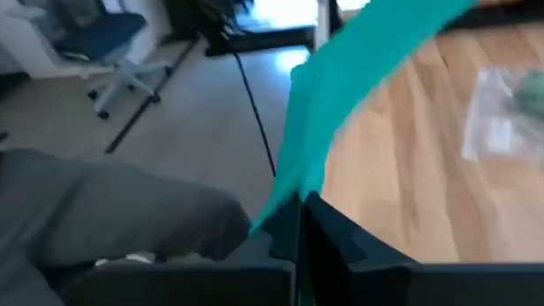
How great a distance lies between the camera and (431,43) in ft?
1.671

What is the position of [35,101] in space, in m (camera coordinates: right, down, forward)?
(-2.121, -0.458, 2.563)

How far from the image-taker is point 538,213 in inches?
10.67

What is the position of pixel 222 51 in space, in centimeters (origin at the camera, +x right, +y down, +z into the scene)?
(-11.2, -22.9, 64.6)

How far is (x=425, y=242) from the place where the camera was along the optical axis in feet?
0.903

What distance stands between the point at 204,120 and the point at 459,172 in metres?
1.639

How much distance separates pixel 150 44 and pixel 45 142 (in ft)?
4.201

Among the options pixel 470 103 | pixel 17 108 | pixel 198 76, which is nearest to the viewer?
pixel 470 103

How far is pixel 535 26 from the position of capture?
18.66 inches

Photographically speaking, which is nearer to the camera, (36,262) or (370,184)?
(370,184)

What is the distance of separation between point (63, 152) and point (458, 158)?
225.4 cm

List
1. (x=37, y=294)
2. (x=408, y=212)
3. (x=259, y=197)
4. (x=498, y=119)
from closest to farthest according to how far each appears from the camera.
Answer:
1. (x=408, y=212)
2. (x=498, y=119)
3. (x=37, y=294)
4. (x=259, y=197)

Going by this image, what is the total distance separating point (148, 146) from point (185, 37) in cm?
153.5

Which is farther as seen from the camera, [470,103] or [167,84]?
[167,84]

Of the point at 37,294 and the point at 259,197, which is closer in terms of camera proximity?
the point at 37,294

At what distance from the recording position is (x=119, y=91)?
231.4 centimetres

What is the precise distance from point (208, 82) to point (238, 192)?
1102 millimetres

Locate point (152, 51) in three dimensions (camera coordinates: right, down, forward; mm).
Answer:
(-1150, -983, 2767)

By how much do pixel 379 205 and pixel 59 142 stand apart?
2.334m

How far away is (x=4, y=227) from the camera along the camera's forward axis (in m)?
0.457

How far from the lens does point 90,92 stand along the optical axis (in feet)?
7.650

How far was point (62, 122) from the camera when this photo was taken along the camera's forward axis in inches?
86.47

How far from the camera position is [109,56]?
6.286 ft
